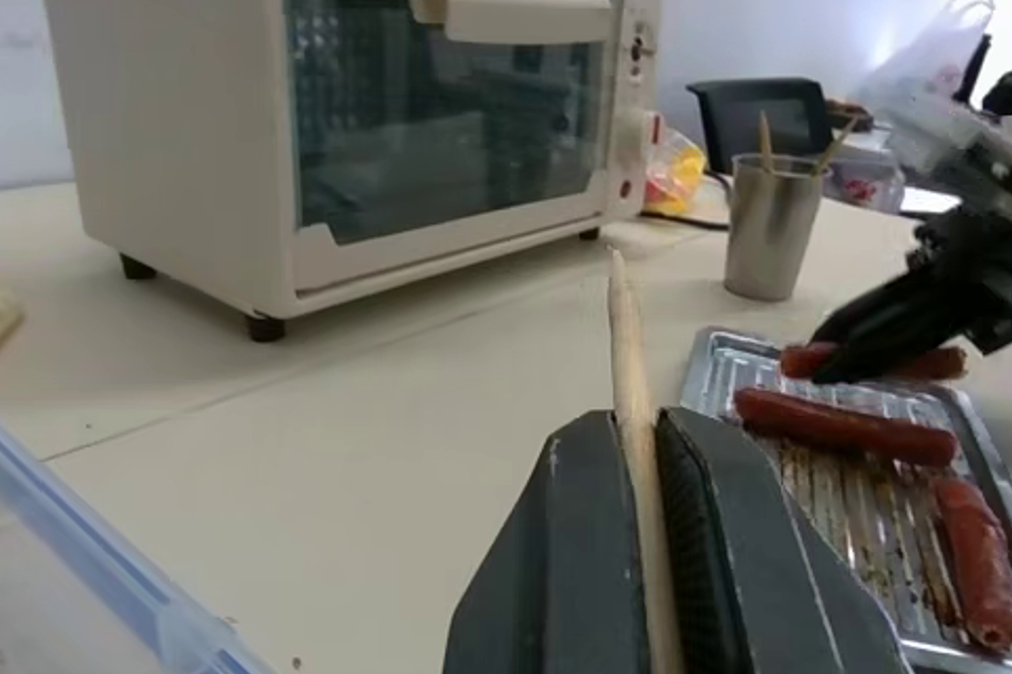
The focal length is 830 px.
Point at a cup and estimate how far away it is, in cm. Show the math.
Position in the image: (773, 211)
Endpoints: (768, 299), (779, 156)
Apparent span = √((779 - 768)² + (299 - 156)²) = 143 px
True span ≈ 10.0 cm
Distance = focal length × true span / apparent span = 830 × 10.0 / 143 = 58.0 cm
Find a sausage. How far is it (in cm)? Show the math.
Position in the image: (815, 425)
Endpoints: (735, 405), (954, 455)
Apparent span = √((954 - 735)² + (455 - 405)²) = 225 px
True span ≈ 9.3 cm
Distance = focal length × true span / apparent span = 830 × 9.3 / 225 = 34.3 cm
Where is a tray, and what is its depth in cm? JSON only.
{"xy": [870, 509], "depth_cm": 32.1}
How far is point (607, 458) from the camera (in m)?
0.081
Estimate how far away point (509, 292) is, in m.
0.515
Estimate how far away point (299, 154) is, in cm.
38.8
